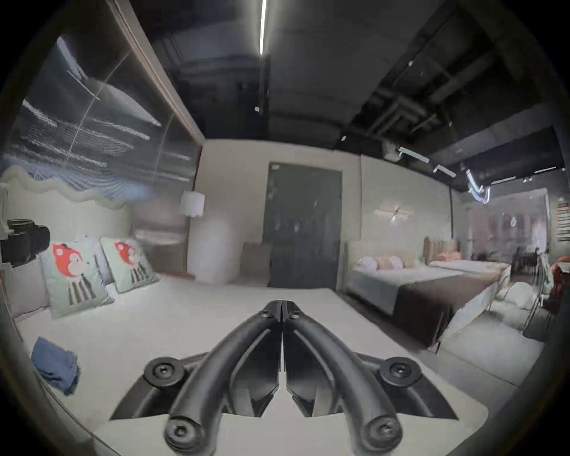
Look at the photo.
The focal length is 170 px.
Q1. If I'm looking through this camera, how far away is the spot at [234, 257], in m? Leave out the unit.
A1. 2.849

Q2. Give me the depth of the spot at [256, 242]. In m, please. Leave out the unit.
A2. 2.912

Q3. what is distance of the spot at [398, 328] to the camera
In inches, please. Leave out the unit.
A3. 53.0

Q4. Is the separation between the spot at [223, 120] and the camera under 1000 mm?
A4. nope

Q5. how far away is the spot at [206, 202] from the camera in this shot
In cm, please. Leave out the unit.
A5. 285.5

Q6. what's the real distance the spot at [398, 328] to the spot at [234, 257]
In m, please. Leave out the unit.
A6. 2.659

